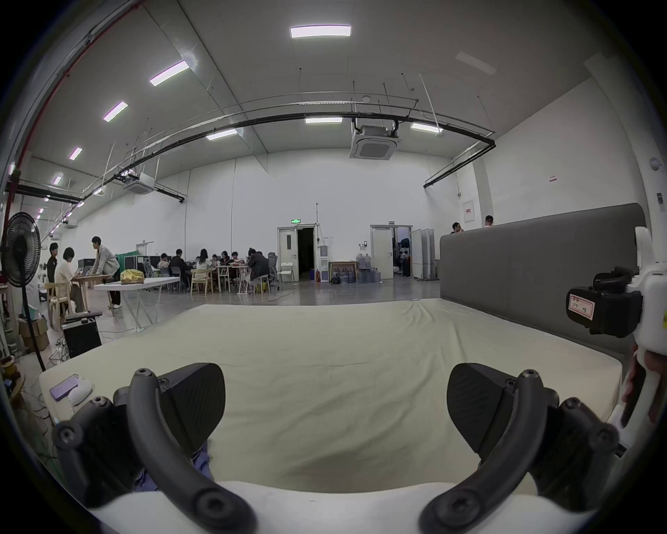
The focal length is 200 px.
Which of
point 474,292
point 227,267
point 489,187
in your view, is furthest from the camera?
point 489,187

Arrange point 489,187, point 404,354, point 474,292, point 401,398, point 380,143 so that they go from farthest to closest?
point 489,187, point 380,143, point 474,292, point 404,354, point 401,398

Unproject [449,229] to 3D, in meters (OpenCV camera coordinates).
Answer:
(4.919, -1.626, 7.422)

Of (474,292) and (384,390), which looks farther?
(474,292)

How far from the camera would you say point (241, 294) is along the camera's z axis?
15.718ft

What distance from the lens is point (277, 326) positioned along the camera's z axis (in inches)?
39.15

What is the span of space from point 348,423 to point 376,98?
6.36m

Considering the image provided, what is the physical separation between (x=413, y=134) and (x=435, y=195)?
273.4 centimetres

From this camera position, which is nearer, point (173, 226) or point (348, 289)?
point (348, 289)

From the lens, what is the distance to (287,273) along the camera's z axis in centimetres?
702.8

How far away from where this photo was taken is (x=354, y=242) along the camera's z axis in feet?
24.03

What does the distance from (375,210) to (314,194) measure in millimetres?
2404

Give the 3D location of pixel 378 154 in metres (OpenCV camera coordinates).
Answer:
(1.073, -2.694, 4.157)

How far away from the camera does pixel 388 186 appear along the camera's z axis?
727.9 centimetres

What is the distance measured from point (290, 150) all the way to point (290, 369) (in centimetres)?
833.0

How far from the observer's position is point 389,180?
23.842 ft

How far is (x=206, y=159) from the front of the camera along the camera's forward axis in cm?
636.7

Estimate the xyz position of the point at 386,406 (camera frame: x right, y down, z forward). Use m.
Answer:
(0.122, 0.323, 0.377)

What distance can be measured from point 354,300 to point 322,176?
5.30m

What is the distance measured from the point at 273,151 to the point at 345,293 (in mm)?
6376

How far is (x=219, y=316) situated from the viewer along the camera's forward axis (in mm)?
1121

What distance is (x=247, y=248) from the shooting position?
7.14 meters

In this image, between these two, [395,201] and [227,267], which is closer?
[227,267]
